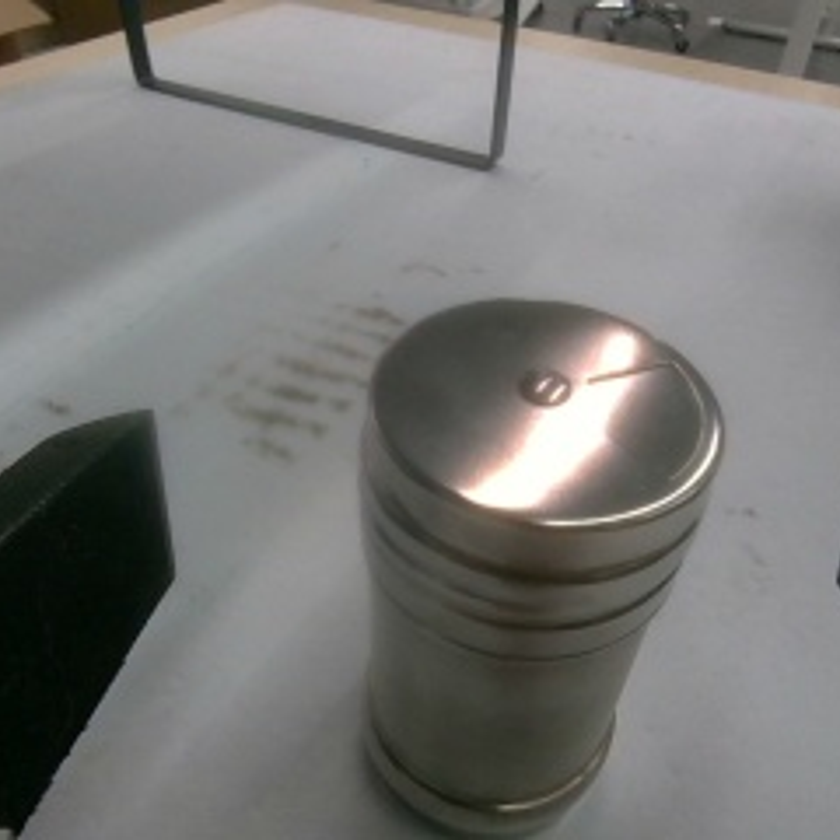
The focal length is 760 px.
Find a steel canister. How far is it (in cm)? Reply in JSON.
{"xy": [544, 565], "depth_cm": 7.5}
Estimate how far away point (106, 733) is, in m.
0.13
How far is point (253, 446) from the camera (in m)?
0.19
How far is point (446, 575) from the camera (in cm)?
8.0
